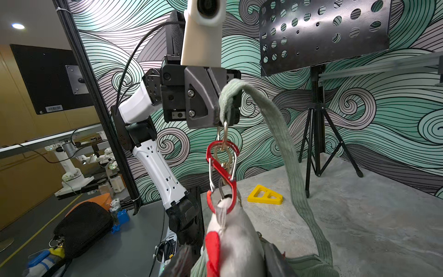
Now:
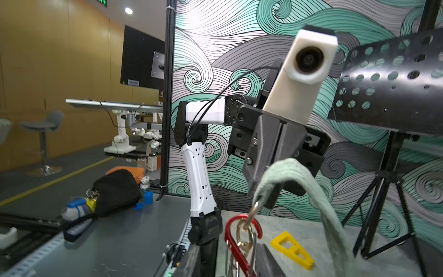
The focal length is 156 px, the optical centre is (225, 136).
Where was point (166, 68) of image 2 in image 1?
[86, 79]
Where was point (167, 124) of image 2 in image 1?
[114, 138]
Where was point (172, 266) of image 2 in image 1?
[165, 260]
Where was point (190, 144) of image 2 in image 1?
[139, 145]
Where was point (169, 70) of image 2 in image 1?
[90, 80]
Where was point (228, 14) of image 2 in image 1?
[134, 0]
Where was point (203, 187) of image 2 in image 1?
[167, 179]
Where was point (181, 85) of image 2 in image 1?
[113, 92]
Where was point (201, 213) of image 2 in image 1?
[173, 202]
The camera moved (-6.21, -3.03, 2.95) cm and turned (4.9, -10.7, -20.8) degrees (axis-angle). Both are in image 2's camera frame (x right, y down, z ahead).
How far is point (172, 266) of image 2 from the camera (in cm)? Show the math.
In image 1: (165, 260)
Lens distortion: small, but non-square pixels can throw off triangulation
Depth by eye ~ 42.4 cm
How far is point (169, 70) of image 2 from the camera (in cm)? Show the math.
In image 1: (90, 80)
Lens distortion: small
With the camera's turn undone = (90, 80) rotated by (-4.9, 10.7, 20.8) degrees = (158, 67)
Parallax in x = 158 - 169 = -11 px
Pixels from centre = 158 - 225 = -67 px
Depth = (focal length * move right - pixels from centre * move ahead) / parallax = (156 * (-6.21) - (-67) * 2.95) / (-11) = (-968.76 - (-197.65)) / (-11) = -771.11 / (-11) = 70.1 cm
